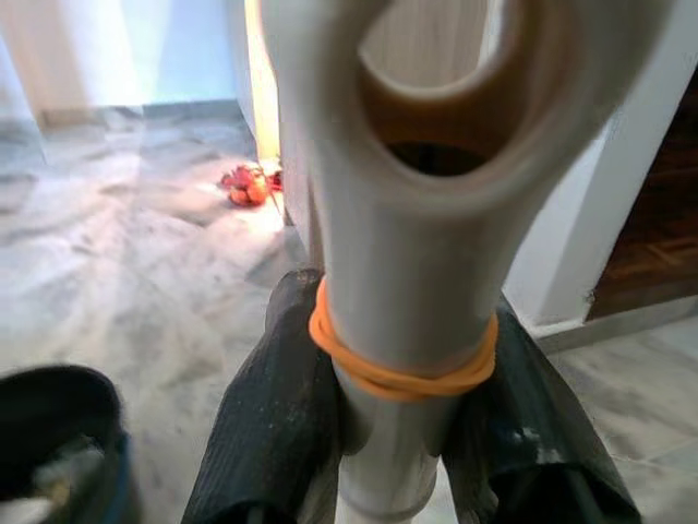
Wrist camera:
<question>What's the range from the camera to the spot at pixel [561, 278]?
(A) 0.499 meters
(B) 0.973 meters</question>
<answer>(B) 0.973 meters</answer>
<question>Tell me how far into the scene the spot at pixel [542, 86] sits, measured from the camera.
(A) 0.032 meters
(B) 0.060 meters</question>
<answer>(B) 0.060 meters</answer>
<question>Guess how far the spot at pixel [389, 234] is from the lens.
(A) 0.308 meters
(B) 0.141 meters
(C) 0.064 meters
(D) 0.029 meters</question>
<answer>(C) 0.064 meters</answer>
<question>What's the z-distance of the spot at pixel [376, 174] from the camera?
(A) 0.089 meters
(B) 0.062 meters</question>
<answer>(B) 0.062 meters</answer>
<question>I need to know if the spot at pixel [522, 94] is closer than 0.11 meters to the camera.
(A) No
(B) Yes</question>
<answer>(B) Yes</answer>
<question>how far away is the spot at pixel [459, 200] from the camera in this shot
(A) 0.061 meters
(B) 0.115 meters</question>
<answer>(A) 0.061 meters</answer>
